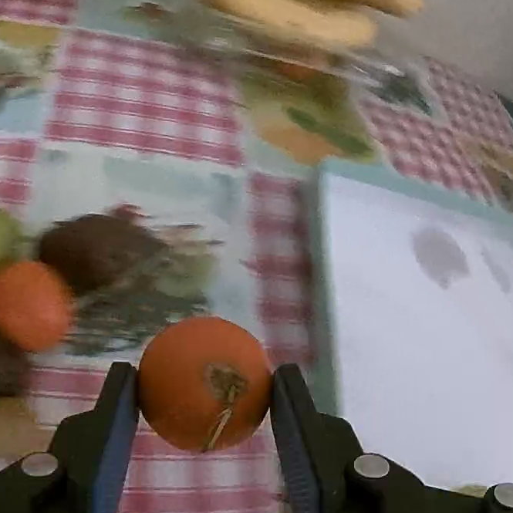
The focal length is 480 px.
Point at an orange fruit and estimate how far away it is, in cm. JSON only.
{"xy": [205, 375], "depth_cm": 10.4}
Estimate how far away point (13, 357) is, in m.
0.180
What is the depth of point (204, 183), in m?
0.273
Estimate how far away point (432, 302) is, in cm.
28.0
